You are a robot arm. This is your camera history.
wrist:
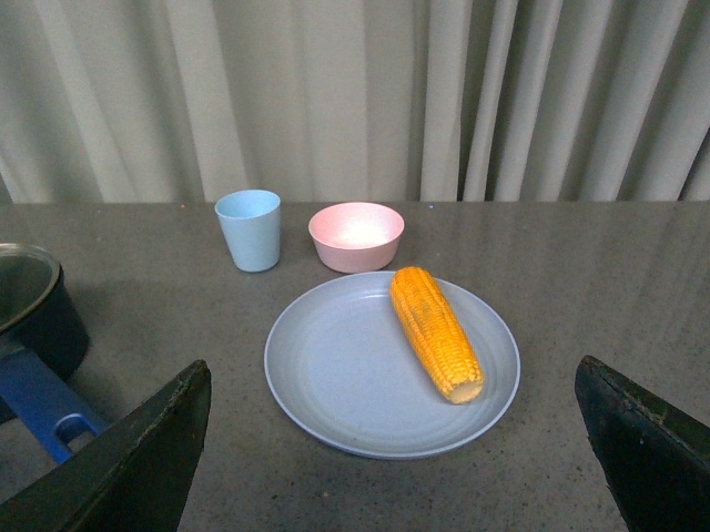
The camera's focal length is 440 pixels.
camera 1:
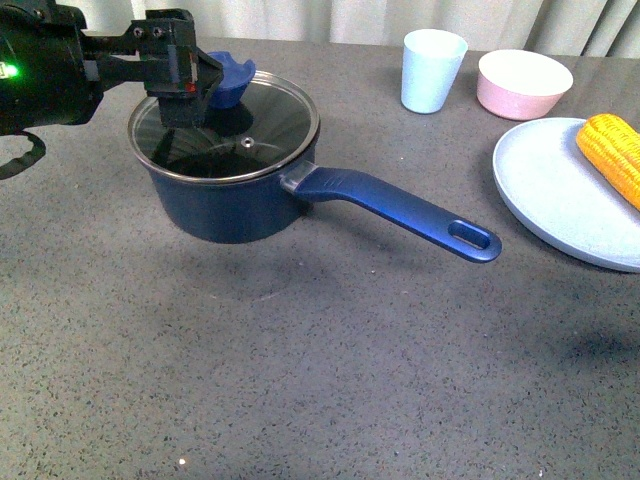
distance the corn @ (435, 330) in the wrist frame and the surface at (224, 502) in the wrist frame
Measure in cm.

21.1 cm

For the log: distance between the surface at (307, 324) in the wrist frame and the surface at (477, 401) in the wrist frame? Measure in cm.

17.9 cm

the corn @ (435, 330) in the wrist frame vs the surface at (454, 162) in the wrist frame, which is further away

The surface at (454, 162) in the wrist frame

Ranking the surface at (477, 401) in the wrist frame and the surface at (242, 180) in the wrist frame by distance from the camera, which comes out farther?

The surface at (242, 180) in the wrist frame

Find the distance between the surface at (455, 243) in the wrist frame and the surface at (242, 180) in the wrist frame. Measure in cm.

34.6 cm

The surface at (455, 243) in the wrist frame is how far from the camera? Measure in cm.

60.9 cm

